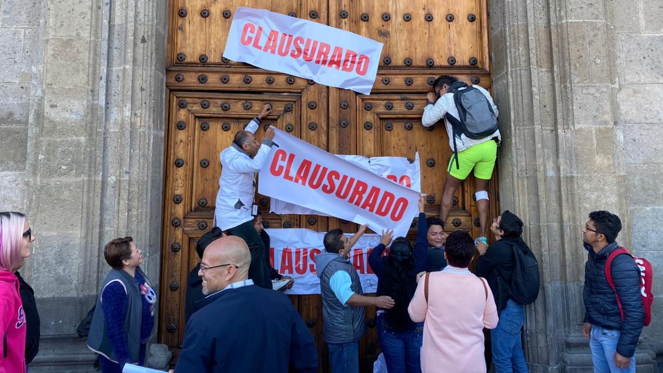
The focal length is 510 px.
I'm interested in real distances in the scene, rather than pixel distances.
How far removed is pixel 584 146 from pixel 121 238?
136 inches

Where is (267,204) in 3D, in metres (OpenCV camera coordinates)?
(-0.55, 0.15, 4.38)

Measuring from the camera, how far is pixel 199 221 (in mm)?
4219

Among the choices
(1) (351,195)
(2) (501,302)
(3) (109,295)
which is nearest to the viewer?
(3) (109,295)

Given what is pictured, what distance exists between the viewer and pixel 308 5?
462 centimetres

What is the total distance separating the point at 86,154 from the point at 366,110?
230 cm

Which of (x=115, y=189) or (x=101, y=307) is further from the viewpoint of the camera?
(x=115, y=189)

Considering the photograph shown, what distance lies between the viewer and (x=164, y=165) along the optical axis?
13.9 ft

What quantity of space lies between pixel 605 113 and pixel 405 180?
167 centimetres

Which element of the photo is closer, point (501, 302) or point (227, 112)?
point (501, 302)

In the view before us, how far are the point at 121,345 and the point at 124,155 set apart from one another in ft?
4.96

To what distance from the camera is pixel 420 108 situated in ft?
14.9

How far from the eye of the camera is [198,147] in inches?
171

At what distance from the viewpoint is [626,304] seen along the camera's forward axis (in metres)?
2.99

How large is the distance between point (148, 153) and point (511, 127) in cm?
288

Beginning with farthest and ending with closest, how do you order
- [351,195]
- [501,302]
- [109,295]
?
[351,195], [501,302], [109,295]

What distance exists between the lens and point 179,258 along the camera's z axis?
418 cm

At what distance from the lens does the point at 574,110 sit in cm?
405

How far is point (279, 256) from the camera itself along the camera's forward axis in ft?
14.0

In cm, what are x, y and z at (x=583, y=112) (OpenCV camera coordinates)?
(200, -59, 405)

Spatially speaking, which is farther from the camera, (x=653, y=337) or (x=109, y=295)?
(x=653, y=337)

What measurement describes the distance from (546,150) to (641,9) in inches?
63.9

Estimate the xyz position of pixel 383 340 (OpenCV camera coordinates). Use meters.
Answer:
(0.36, 1.07, 3.55)
